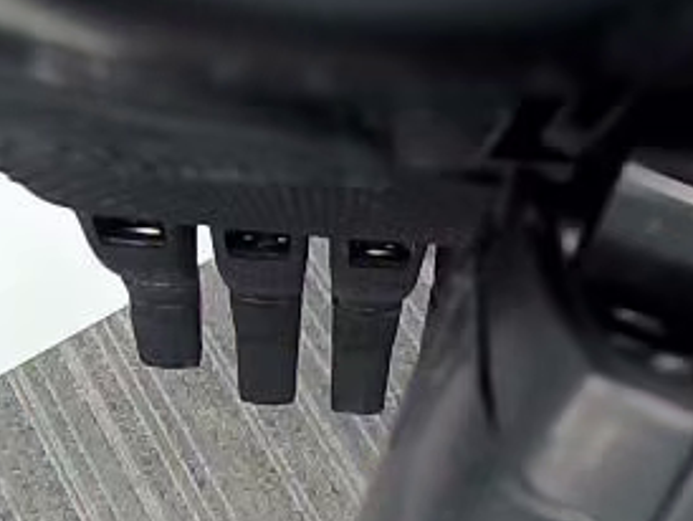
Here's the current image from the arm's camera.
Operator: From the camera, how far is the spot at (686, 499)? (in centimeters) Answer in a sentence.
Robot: I'd estimate 5.6 cm.
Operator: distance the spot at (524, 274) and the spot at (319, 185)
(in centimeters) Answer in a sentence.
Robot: The distance is about 2.3 cm.
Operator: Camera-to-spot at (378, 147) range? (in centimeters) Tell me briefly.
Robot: Maybe 6.7 cm.
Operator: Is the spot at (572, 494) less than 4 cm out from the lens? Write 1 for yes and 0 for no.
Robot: 0
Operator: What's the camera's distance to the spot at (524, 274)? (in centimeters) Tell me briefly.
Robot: Looks like 6.1 cm.
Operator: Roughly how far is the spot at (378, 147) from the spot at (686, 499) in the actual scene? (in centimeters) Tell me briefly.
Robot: Straight line: 3.8 cm.
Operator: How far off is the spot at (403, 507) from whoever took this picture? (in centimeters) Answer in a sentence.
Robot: I'd estimate 6.8 cm.
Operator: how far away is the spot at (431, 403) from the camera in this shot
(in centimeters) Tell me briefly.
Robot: Roughly 6.7 cm from the viewpoint.
